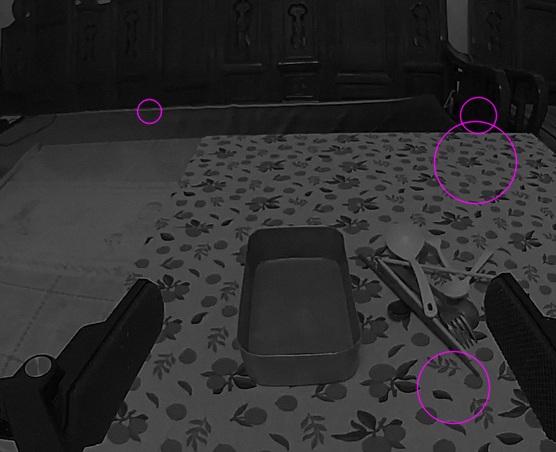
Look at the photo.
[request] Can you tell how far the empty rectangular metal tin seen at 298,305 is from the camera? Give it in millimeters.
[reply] Approximately 487 mm.
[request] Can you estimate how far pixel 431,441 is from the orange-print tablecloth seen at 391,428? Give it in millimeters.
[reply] They're about 41 mm apart.
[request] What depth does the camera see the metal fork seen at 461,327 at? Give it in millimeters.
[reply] Estimated at 423 mm.
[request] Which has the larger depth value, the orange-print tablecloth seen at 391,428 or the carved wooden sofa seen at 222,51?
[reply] That's the carved wooden sofa.
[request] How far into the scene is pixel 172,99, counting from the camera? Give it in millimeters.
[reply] It's roughly 1550 mm from the lens.
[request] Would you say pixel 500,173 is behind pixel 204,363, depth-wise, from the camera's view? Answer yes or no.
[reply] yes
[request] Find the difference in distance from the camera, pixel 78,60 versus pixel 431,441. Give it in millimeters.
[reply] It's 1215 mm farther away.
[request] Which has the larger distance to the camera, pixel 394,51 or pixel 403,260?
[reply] Pixel 394,51 is farther.
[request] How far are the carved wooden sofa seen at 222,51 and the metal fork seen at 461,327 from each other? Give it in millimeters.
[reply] I get 1390 mm.
